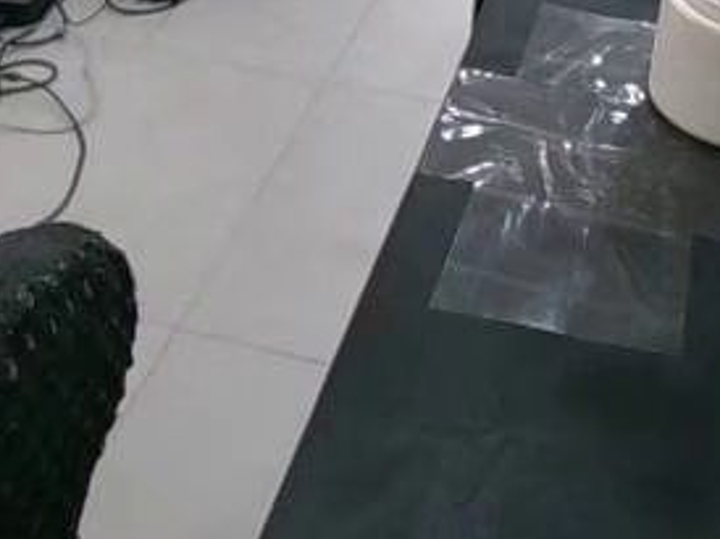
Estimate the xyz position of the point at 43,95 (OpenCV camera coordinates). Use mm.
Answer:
(-444, -244, 1492)

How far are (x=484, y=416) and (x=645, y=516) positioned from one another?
37 millimetres

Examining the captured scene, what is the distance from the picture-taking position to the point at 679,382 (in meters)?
0.227

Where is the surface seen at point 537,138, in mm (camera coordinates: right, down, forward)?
(50, -37, 299)

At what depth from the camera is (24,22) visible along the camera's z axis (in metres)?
1.599

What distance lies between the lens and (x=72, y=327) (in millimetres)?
85

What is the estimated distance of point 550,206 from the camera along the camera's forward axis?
0.901 feet

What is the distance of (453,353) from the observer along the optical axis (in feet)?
0.774

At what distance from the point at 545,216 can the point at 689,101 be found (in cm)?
6.0

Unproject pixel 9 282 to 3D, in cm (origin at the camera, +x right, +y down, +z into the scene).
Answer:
(-2.6, 0.1, 8.1)

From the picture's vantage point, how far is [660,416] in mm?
220

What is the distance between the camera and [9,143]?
1411mm

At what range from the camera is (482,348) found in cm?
23.7

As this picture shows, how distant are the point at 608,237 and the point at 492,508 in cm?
8.8

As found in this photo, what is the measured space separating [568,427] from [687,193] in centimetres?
9.0

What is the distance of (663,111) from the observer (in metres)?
0.305

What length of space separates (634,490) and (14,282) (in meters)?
0.153
